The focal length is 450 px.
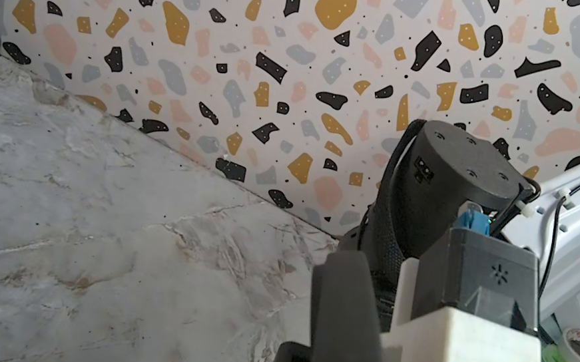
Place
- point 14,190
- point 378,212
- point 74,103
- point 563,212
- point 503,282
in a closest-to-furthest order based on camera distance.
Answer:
1. point 503,282
2. point 378,212
3. point 563,212
4. point 14,190
5. point 74,103

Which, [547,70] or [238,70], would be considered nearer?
[547,70]

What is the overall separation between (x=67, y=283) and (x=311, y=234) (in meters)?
0.347

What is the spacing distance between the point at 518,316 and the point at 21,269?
1.684 feet

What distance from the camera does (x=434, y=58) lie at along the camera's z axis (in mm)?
654

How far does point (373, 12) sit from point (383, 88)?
0.359 feet

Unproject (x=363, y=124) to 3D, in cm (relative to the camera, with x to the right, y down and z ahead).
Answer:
(12.4, -8.6, 72.5)

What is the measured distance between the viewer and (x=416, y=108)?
0.693 meters

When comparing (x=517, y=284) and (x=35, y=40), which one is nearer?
(x=517, y=284)

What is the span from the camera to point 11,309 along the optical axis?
47.0 cm

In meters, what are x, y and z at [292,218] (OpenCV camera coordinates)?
(0.009, 0.058, 0.741)

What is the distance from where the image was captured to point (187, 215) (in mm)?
654

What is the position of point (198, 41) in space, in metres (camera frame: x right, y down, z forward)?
(-0.139, -0.206, 0.730)

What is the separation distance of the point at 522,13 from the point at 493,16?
0.039 metres

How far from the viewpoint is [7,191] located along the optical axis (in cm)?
56.8

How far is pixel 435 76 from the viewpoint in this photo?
0.666 metres

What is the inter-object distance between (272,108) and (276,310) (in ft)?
1.028

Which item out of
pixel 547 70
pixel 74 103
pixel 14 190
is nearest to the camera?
pixel 14 190

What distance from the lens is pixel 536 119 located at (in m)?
0.651

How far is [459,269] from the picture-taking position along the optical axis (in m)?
0.119

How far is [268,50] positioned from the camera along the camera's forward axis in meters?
0.711

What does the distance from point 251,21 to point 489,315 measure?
0.645m

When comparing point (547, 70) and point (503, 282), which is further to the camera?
point (547, 70)
